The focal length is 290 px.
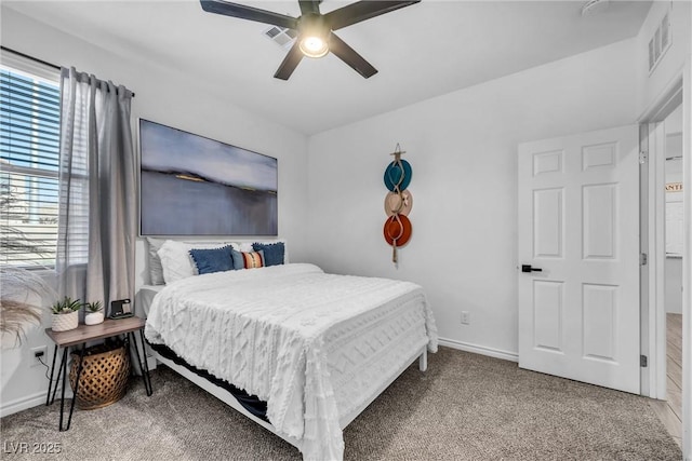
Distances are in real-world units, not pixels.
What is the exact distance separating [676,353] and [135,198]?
525 cm

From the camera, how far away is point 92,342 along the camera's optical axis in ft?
7.55

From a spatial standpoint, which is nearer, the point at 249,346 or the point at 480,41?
the point at 249,346

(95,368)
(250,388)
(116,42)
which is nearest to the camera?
(250,388)

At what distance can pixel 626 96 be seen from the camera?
2359 mm

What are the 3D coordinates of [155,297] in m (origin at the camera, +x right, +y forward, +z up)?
(-1.50, 2.32, -0.53)

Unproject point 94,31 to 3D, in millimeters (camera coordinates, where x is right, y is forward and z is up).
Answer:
(-1898, 2225, 1502)

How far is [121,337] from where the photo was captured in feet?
7.89

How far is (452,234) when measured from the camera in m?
3.15

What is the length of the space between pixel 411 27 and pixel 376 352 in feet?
7.64

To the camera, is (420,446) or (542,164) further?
(542,164)

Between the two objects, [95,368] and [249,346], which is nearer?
[249,346]

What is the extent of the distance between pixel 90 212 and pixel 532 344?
148 inches

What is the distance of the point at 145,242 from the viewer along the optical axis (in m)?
2.66

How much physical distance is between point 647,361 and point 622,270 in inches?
26.5

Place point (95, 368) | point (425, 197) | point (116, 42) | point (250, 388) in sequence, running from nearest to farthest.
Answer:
point (250, 388), point (95, 368), point (116, 42), point (425, 197)

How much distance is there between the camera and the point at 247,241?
348cm

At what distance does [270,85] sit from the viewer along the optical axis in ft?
9.91

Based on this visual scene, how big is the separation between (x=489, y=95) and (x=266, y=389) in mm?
3187

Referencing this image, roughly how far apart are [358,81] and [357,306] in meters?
2.24

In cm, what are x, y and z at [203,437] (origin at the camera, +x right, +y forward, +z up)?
(-84, 174, -123)

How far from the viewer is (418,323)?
2447 millimetres

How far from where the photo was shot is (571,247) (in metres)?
2.43
